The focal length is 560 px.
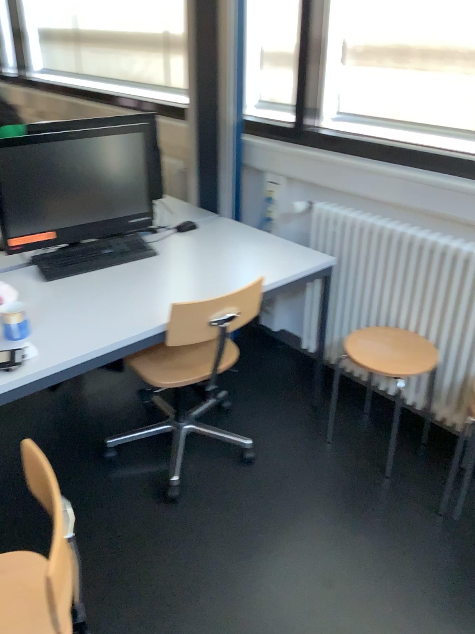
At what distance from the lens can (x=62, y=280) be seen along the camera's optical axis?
6.48ft

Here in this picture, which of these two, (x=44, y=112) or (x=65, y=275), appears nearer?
(x=65, y=275)

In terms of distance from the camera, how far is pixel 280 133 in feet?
8.55

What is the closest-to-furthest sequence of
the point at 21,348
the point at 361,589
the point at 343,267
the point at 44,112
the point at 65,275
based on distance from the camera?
the point at 21,348 → the point at 361,589 → the point at 65,275 → the point at 343,267 → the point at 44,112

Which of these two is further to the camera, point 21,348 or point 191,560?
point 191,560

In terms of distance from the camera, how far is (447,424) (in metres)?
2.17

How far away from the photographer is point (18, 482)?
2.11m

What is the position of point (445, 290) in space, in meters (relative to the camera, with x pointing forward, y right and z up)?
(2.09, 0.78, 0.10)

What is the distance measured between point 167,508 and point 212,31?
1.92m

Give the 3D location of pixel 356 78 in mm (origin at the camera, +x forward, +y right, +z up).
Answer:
(2473, 532, 1068)

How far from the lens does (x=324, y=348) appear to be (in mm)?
2637

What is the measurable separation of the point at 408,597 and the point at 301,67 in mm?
2090

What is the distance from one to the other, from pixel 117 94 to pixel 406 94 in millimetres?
2152

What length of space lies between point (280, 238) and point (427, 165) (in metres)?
0.78

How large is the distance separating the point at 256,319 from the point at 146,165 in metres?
1.21

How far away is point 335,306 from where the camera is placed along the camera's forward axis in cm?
252

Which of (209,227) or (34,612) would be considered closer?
(34,612)

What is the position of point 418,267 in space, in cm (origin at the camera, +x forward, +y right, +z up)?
(214, 70, 19)

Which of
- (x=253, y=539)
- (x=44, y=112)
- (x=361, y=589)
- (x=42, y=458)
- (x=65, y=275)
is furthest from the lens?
(x=44, y=112)

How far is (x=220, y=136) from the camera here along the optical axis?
2.46m

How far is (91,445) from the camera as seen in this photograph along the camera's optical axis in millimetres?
2303

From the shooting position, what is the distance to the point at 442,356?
218 cm

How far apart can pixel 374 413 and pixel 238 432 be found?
24.4 inches
